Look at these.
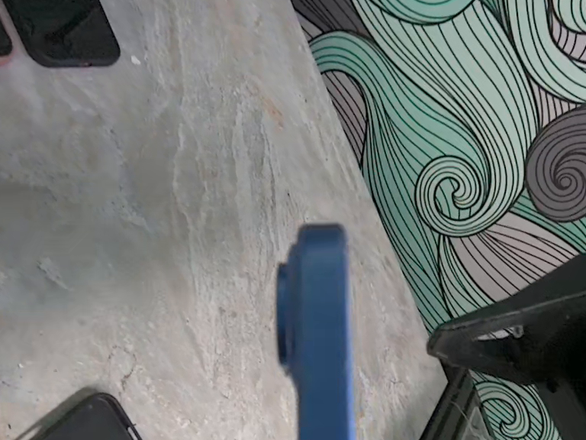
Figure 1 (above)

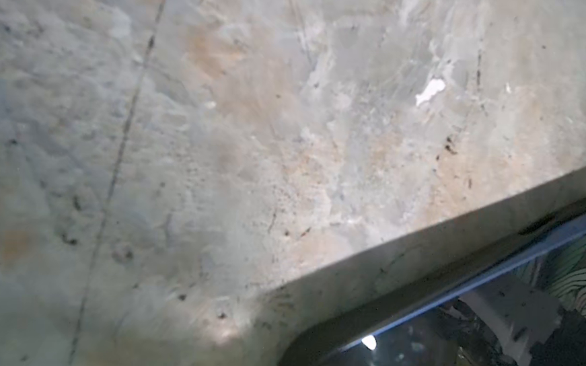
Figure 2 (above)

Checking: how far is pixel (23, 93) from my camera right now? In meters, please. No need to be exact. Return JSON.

{"answer_m": 0.09}

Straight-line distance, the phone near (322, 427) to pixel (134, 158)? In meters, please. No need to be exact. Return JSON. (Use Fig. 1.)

{"answer_m": 0.37}

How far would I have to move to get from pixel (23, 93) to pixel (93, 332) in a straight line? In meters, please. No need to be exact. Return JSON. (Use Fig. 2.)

{"answer_m": 0.05}

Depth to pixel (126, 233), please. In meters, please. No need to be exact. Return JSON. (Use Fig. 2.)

{"answer_m": 0.10}

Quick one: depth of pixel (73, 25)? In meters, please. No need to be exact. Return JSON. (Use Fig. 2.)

{"answer_m": 0.09}

